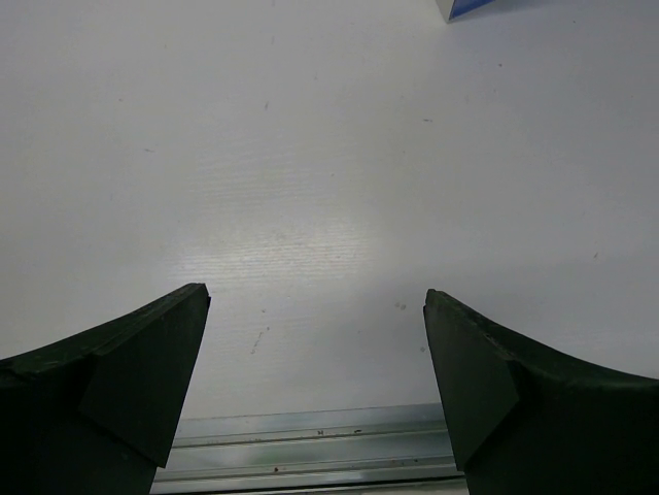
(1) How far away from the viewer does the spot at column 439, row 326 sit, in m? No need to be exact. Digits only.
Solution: 0.13
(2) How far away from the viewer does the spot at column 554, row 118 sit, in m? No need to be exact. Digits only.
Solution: 0.34
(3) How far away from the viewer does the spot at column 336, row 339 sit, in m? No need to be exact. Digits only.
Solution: 0.35
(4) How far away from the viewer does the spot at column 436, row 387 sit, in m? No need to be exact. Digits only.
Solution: 0.34
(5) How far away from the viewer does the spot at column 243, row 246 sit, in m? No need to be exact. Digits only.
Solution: 0.36
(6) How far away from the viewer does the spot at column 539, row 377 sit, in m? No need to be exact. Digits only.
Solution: 0.07
